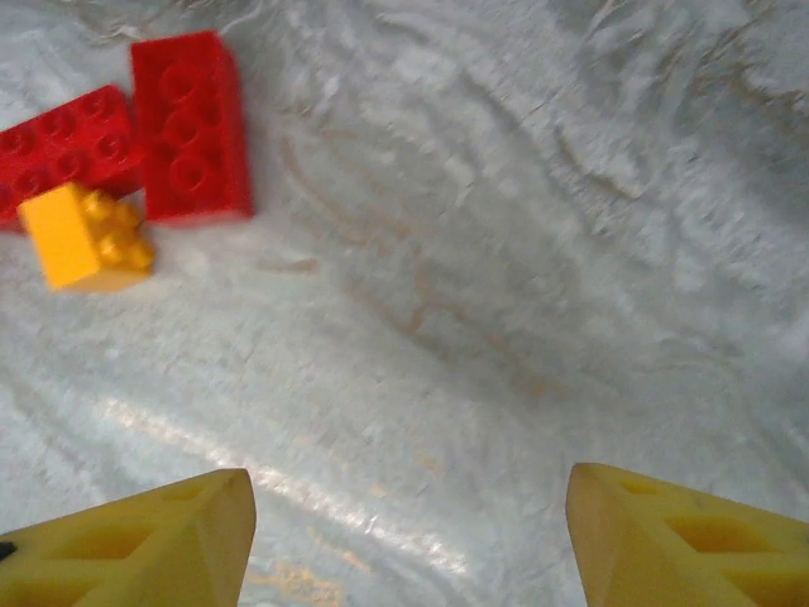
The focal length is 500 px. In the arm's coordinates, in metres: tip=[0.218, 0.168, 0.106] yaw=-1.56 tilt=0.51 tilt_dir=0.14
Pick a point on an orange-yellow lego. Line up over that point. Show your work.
Orange-yellow lego: at (85, 234)
Going straight down, the gripper lands at: (428, 413)
Gap right in the image ≈ -0.111 m
Gap up in the image ≈ 0.065 m
Image right, in the arm's axes = (cos(yaw), sin(yaw)) = (cos(-1.56), sin(-1.56)) = (0.011, -1.000)
Image up, in the arm's axes = (-sin(yaw), cos(yaw)) = (1.000, 0.011)
Move = gap right × image right + gap up × image up = -0.111 × (0.011, -1.000) + 0.065 × (1.000, 0.011) = (0.064, 0.112) m
Target = tip + move = (0.218, 0.168) + (0.064, 0.112) = (0.282, 0.280) m
Length of the move = √(0.064² + 0.112²) = 0.129 m
Lined up before moving (within 0.02 m)? 0.129 ≥ 0.02, so no
